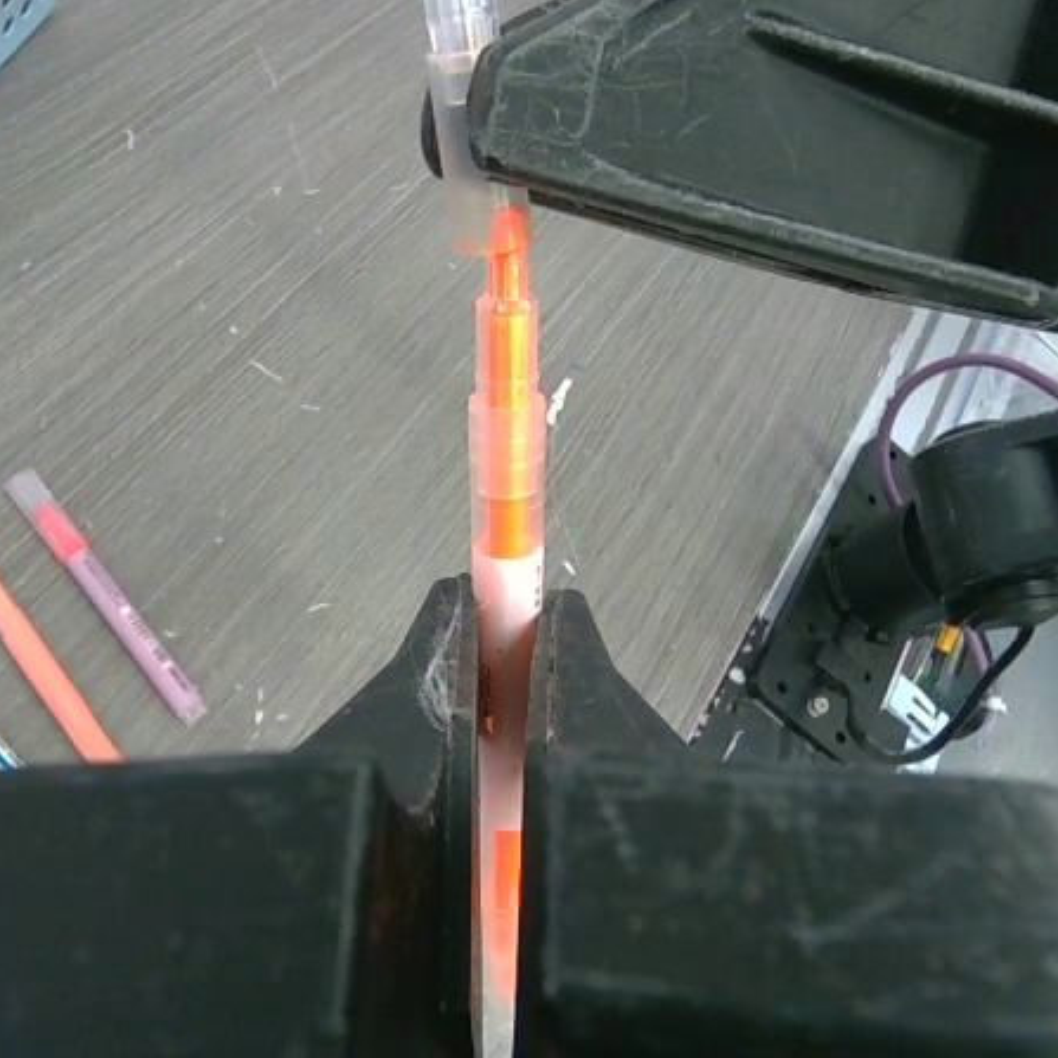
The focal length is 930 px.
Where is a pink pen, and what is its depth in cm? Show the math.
Location: (27, 491)
Edge pixels: (15, 474), (196, 717)
Size in pixels = √((196 - 15)² + (717 - 474)²) = 303 px
Real size ≈ 11.9 cm
Distance from the camera = focal length × real size / size in pixels = 930 × 11.9 / 303 = 36.5 cm
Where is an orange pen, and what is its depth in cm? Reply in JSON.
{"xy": [27, 649], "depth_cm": 34.0}
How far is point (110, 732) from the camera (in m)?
0.348
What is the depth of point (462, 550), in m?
0.434
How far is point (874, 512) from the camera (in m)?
0.532
